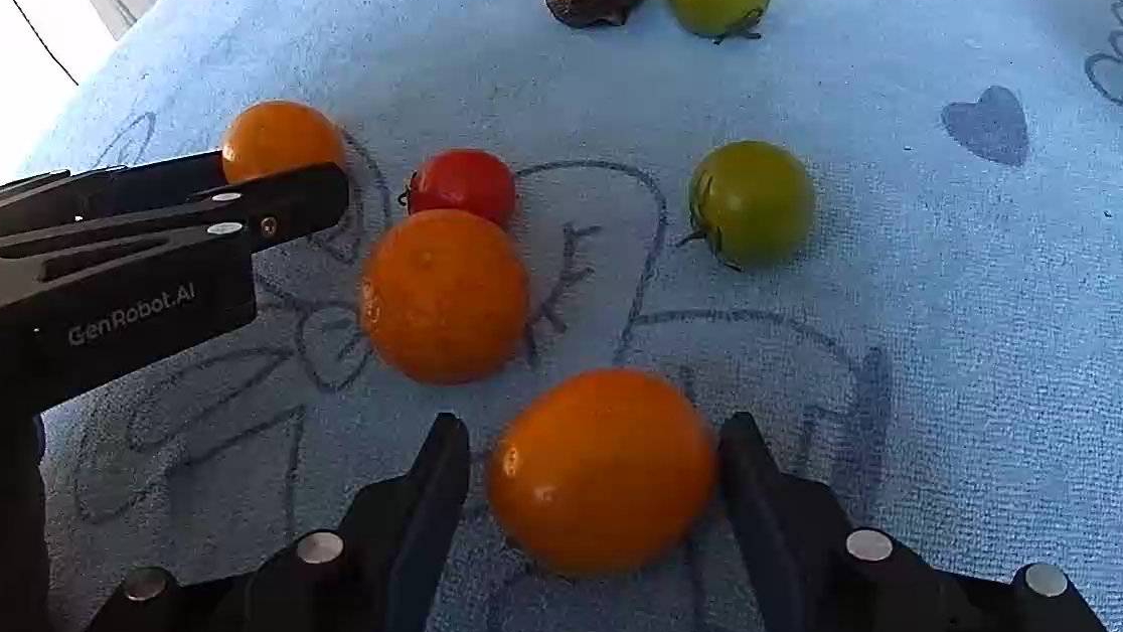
hey, quick one: which side does the green tomato located at <749, 193> need to scoot toward to be centred horizontally in the picture?
Answer: left
Horizontally, relative to the green tomato located at <749, 193>, is the red tomato located at <458, 179> left or right in the picture?
Answer: left
With the red tomato located at <458, 179> as the destination, does the rounder orange fruit located at <604, 470> travel closer to the camera or farther from the camera?
Answer: farther
